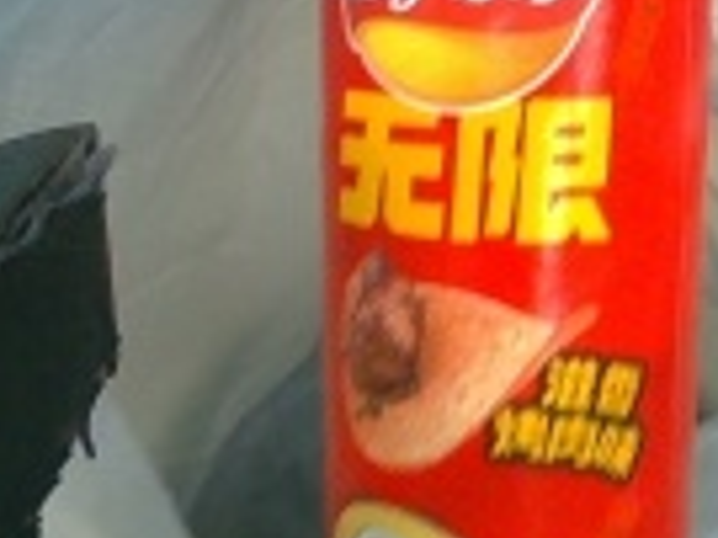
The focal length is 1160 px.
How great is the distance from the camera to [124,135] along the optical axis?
0.765ft

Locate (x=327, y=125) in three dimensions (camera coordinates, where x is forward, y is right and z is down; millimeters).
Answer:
(187, -5, -23)

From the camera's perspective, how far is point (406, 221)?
0.176 meters

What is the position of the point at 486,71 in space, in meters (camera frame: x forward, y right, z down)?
(0.166, 0.019, -0.029)

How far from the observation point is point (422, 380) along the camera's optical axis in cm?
18.1

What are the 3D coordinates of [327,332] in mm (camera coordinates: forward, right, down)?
(198, -5, 10)

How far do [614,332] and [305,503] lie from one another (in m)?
0.172

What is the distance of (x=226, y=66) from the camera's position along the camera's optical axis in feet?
0.797

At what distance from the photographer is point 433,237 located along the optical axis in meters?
0.174

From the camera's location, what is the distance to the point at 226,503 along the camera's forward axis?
1.081 ft

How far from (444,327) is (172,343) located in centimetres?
13.3

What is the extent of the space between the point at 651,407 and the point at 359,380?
46 millimetres

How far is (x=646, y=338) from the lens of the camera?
0.178 metres

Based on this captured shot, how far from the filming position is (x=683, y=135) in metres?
0.175

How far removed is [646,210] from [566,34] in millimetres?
30

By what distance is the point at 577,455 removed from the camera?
0.179 meters
